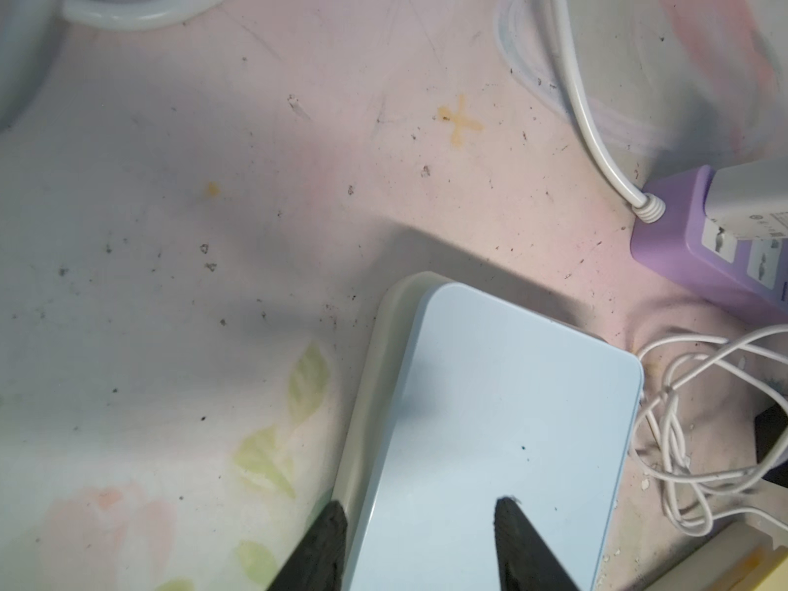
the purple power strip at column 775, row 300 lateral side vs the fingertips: right
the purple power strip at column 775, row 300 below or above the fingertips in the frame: above
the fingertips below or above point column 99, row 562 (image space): above
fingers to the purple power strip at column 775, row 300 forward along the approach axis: 5.2in
